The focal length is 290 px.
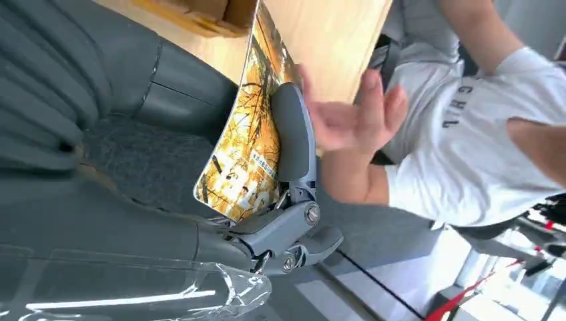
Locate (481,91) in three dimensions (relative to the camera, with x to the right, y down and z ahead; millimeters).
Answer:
(496, -178, 716)

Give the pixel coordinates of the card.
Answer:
[251,144]

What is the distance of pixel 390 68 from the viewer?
2.833 feet

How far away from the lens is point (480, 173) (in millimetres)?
607

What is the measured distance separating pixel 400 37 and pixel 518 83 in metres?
0.360

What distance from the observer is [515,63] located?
703 mm

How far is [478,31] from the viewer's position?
721mm

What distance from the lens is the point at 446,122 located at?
699 mm

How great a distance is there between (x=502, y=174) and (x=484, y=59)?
13.13 inches

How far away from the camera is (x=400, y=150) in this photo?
75.2 cm

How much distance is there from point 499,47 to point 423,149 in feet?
1.089

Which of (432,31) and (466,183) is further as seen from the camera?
(432,31)

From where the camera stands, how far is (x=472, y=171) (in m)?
0.613

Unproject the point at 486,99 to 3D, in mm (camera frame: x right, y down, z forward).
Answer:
(496, -154, 698)

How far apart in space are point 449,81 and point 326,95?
1.333 ft

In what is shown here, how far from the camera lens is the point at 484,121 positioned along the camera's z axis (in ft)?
2.166
